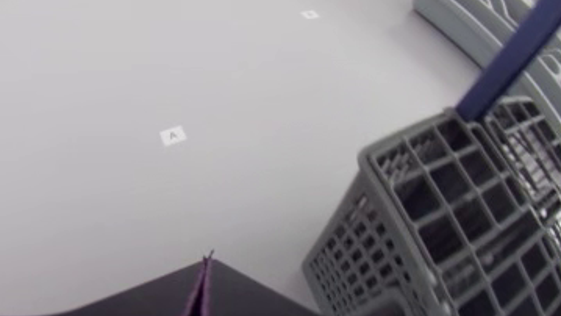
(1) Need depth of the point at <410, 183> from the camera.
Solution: around 0.134m
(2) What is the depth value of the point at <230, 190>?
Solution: around 0.248m
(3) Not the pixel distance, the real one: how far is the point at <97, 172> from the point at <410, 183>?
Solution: around 0.212m
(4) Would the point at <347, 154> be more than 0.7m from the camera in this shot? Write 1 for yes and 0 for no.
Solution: 0
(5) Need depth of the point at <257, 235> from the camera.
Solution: around 0.231m
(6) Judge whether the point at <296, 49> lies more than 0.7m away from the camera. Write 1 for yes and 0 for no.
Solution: 0
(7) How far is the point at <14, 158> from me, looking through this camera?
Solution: around 0.229m
